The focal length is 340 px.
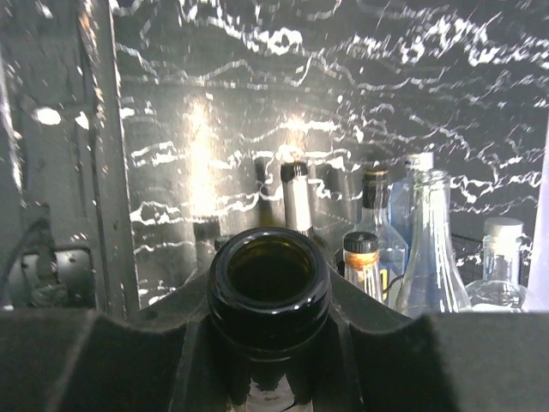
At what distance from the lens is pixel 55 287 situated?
332 mm

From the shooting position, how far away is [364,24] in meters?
0.421

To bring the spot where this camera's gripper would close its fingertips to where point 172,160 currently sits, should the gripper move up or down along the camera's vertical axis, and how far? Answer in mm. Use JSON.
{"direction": "up", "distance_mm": 72}

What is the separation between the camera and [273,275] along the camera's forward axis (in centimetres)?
9.3

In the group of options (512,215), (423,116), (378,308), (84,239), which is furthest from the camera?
(512,215)

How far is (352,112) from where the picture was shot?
435 millimetres

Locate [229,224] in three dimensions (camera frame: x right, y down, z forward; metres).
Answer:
(-0.053, 0.018, 0.395)

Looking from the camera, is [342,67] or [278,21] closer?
[278,21]

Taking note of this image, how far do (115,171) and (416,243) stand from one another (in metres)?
0.313

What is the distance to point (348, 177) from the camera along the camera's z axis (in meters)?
0.449

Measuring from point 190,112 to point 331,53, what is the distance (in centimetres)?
18.9

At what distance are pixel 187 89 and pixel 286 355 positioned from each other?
33.2cm

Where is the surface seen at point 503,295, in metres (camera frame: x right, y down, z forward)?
(0.254, 0.096, 0.371)

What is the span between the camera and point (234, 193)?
0.391 meters

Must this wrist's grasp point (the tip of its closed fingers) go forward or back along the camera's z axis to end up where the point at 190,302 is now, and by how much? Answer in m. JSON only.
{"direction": "back", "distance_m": 0.064}

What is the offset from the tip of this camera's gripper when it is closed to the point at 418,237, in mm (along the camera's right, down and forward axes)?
(144, 8, 183)

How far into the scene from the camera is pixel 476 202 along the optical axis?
1.828ft

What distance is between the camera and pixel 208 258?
391 millimetres

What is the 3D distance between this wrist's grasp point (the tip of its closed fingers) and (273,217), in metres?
0.266

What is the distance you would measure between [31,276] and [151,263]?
11.1cm

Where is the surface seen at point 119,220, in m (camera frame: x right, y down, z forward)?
(-0.164, 0.011, 0.353)

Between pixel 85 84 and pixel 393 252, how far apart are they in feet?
1.204

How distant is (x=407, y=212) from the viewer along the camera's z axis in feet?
1.390

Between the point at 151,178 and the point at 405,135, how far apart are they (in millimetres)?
345

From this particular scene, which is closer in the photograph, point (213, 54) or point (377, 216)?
point (213, 54)

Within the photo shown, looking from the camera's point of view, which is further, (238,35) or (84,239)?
(238,35)

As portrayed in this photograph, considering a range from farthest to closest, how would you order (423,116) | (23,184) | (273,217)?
(423,116)
(273,217)
(23,184)
